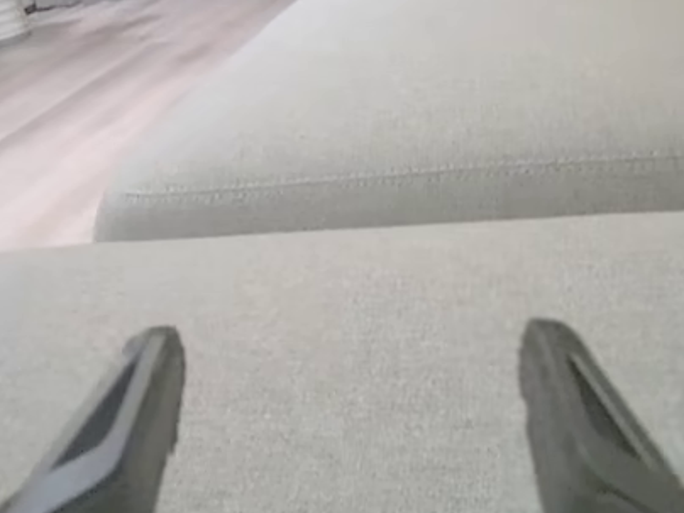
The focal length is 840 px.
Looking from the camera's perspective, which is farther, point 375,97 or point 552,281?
point 375,97

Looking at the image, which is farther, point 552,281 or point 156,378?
point 552,281

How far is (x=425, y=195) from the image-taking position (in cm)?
57.8

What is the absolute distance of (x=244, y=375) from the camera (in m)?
0.30

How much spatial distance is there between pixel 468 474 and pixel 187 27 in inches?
117.05

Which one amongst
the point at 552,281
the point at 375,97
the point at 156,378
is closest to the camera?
the point at 156,378

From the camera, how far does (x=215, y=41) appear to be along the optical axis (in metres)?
2.76

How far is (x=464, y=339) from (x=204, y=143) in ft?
1.35

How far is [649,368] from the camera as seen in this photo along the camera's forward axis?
0.26 metres

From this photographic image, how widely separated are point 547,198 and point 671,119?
0.327 ft

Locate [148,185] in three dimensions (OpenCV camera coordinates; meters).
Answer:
(-0.150, -0.055, 0.646)

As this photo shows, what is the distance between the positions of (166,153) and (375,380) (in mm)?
430

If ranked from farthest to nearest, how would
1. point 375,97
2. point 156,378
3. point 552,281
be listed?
point 375,97, point 552,281, point 156,378

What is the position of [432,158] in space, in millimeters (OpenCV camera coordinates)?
(63, -69, 585)

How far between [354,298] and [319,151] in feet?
0.96

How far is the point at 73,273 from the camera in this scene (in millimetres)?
426

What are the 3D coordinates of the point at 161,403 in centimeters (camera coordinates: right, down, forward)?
(-2.1, 1.7, 9.7)

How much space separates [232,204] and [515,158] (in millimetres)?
205

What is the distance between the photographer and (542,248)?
36.1 cm

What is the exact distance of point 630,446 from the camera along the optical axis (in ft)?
0.28

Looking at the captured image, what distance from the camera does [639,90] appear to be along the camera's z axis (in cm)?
59.5

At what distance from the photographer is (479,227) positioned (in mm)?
406
